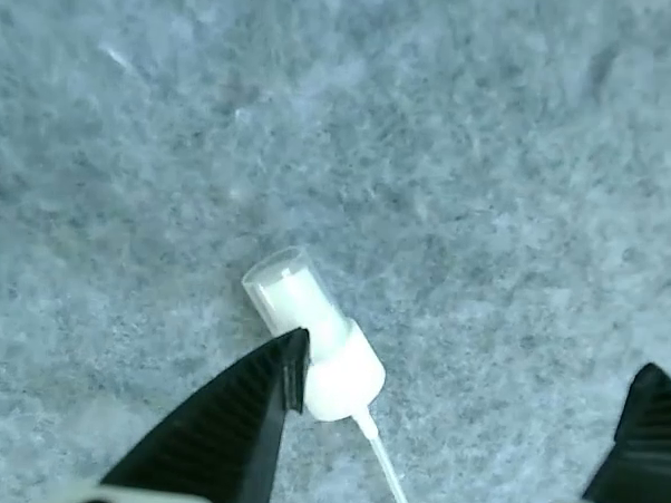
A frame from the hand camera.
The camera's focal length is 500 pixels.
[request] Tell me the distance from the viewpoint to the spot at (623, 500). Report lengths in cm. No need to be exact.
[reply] roughly 7 cm
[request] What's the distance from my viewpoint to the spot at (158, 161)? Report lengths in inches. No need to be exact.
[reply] roughly 5 in
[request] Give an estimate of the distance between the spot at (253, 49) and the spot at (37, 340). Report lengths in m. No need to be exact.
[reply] roughly 0.09 m
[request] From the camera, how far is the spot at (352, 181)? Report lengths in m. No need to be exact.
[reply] roughly 0.12 m
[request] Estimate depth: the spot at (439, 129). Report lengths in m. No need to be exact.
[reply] roughly 0.12 m
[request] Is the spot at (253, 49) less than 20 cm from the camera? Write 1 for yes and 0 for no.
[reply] 1
